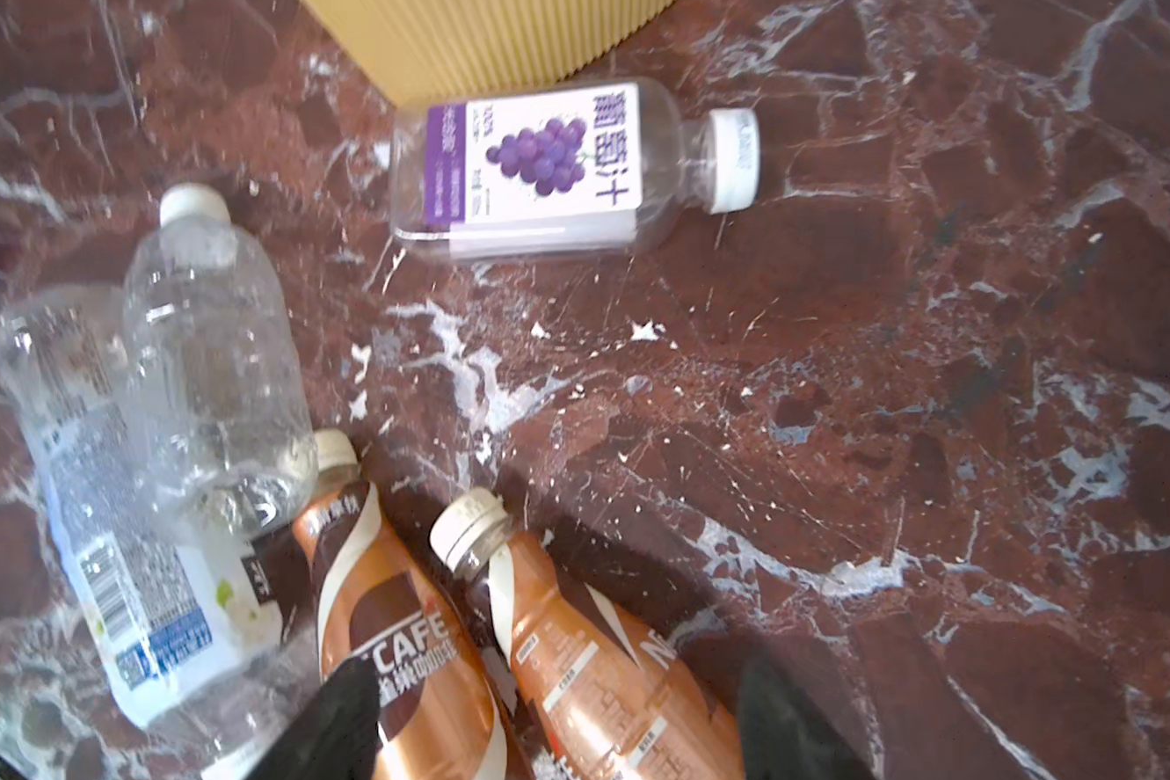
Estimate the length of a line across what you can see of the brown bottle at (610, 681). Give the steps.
True size ≈ 5.2 cm
Edge pixels: (543, 722), (669, 646)
Size in pixels = √((669 - 543)² + (722 - 646)²) = 147 px
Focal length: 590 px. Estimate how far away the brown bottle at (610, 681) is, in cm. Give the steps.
Depth = focal length · true size / size in pixels = 590 · 5.2 / 147 = 20.9 cm
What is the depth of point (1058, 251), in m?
0.257
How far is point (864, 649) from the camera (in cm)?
24.5
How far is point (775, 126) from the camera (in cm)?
28.3
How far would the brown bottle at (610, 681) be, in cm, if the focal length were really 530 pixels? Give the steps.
Depth = focal length · true size / size in pixels = 530 · 5.2 / 147 = 18.7 cm
